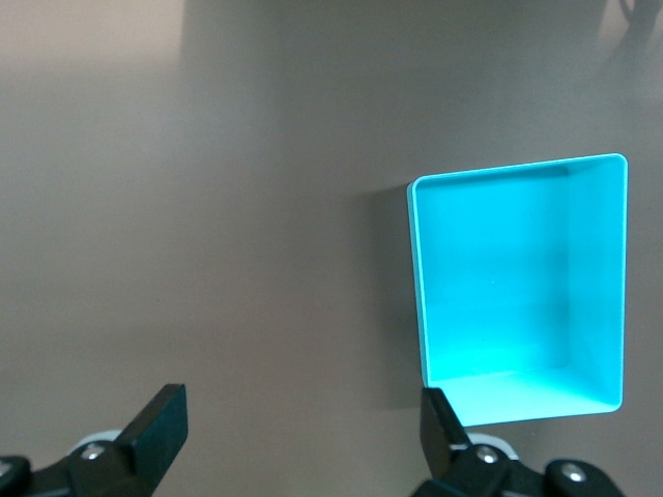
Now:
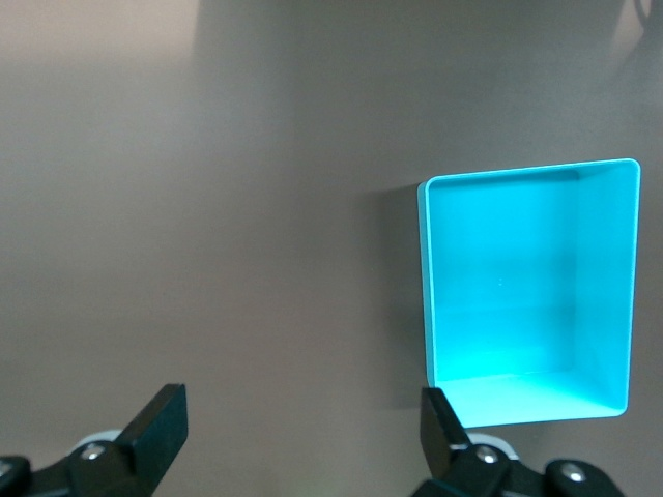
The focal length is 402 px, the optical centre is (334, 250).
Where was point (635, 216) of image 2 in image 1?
[624, 211]
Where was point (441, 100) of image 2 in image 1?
[428, 100]
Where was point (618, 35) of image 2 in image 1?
[603, 31]
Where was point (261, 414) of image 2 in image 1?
[257, 418]
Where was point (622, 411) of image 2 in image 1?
[617, 406]
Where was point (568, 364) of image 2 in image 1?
[563, 361]
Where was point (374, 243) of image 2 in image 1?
[365, 244]
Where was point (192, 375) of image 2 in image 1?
[191, 378]
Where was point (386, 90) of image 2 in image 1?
[373, 91]
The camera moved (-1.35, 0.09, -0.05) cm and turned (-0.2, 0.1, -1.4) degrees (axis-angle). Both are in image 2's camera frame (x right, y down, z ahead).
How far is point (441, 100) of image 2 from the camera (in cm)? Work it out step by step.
Match in image 1: (428, 100)
Lens distortion: small
Without the rotation = (428, 100) rotated by (0.2, -0.1, 1.4) degrees = (431, 101)
Shift in x = 431 − 441 = -10 px
Pixels from centre = 431 − 334 = 97 px
Depth = (focal length × move right − pixels from centre × move ahead) ÷ shift = (402 × (-1.35) − 97 × (-0.05)) ÷ (-10) = (-542.7 − (-4.85)) ÷ (-10) = -537.85 ÷ (-10) = 53.8 cm
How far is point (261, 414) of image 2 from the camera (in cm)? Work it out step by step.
Match in image 1: (257, 418)
Lens distortion: small
Without the rotation = (257, 418) rotated by (0.2, -0.1, 1.4) degrees = (252, 414)
Shift in x = 252 − 261 = -9 px, too small to triangulate
Depth ≈ 61.9 cm
